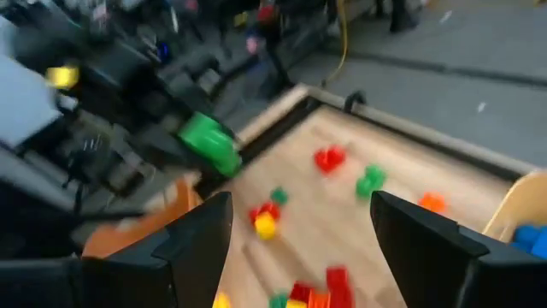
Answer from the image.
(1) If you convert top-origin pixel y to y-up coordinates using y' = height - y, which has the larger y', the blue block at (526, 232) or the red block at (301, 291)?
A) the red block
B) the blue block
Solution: B
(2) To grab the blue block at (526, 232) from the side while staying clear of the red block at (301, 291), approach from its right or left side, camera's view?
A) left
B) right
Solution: B
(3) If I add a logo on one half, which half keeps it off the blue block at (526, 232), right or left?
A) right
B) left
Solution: B
